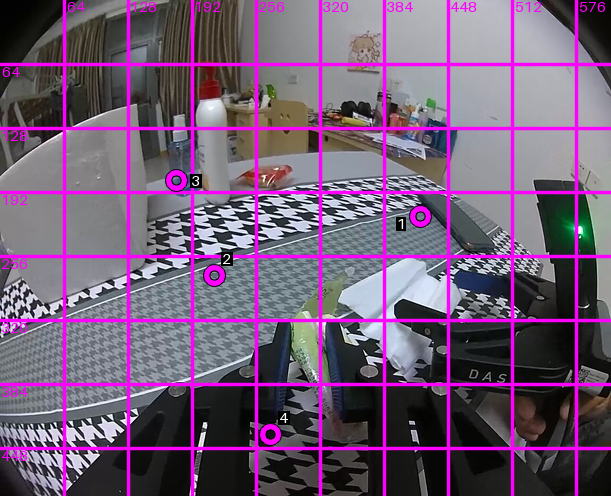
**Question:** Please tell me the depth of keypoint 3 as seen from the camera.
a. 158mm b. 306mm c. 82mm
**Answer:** b

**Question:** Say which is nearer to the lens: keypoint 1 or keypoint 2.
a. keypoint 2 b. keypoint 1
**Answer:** a

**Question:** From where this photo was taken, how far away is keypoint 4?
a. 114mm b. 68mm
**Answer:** a

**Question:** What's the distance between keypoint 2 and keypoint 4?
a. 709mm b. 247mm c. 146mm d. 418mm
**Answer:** c

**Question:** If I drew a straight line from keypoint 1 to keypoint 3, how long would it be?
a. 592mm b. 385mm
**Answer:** b

